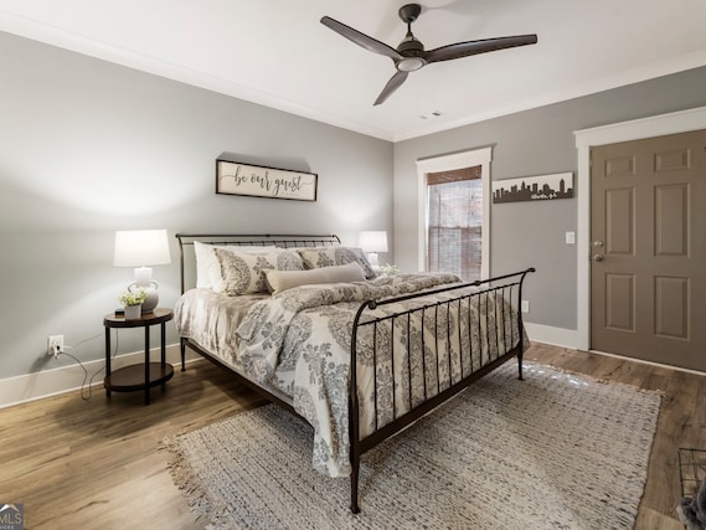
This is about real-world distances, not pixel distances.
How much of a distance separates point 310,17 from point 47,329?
2.90 meters

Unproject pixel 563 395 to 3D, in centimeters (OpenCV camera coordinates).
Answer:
(154, 95, 267)

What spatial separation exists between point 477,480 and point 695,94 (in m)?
3.62

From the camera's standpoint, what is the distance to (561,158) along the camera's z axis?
3.79 metres

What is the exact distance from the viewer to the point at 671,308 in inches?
128

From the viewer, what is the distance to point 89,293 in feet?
8.88

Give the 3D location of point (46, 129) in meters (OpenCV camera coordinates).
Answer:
(-2.20, -0.97, 2.48)

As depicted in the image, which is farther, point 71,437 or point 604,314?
point 604,314

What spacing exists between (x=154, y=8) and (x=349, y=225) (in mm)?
2983

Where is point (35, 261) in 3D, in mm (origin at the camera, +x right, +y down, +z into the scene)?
(-2270, -28, 2465)

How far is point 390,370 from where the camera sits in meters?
1.69

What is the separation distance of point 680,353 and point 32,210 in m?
5.31

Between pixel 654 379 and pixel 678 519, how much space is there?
1.88 metres

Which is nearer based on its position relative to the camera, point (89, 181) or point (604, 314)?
point (89, 181)

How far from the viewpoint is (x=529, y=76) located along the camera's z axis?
11.1 feet

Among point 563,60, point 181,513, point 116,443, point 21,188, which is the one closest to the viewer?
point 181,513

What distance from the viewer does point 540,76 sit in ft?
11.1

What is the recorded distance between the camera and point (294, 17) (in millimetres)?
2416

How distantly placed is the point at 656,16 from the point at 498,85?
1230 mm

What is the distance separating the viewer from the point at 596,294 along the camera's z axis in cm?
365

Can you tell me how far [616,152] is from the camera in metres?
3.46

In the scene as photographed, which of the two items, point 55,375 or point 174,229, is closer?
point 55,375

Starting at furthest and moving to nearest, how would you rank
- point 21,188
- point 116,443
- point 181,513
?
point 21,188 → point 116,443 → point 181,513
